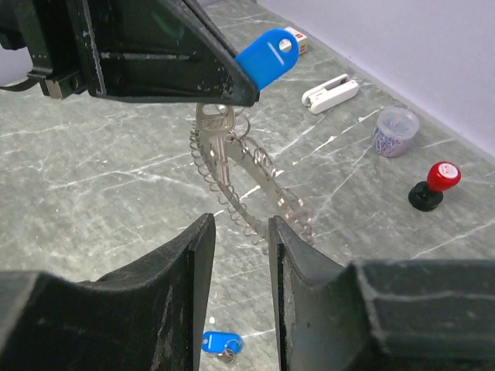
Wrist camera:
<question>A helper must lay a rope straight from the camera to one object. Which requires the longest rope, the white clip or the small blue key near x=264, y=62?</question>
<answer>the white clip</answer>
<question>Would the small blue key near x=264, y=62 need a longer hook than the white clip to pull it in to the camera?</question>
<answer>no</answer>
<question>Looking through the wrist camera, on which side of the gripper would you not find the white clip: right or left?</question>
<answer>left</answer>
<question>In standard image coordinates, is the x value of the white clip less than half the image width?</question>
<answer>no</answer>
